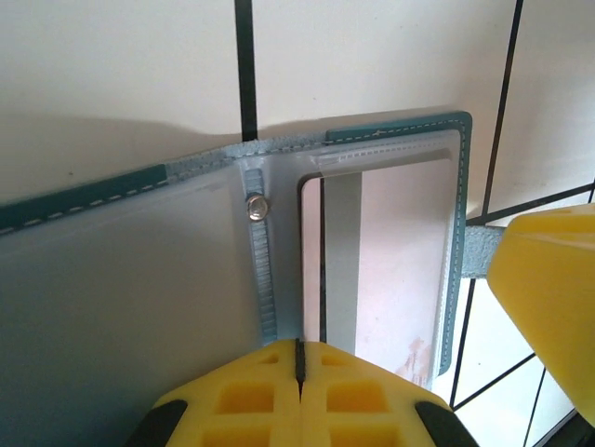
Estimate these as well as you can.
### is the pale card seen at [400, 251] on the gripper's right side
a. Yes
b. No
a. Yes

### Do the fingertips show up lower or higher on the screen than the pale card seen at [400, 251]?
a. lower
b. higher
a. lower

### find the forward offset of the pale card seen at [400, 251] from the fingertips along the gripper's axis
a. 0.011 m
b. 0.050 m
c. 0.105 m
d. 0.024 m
d. 0.024 m

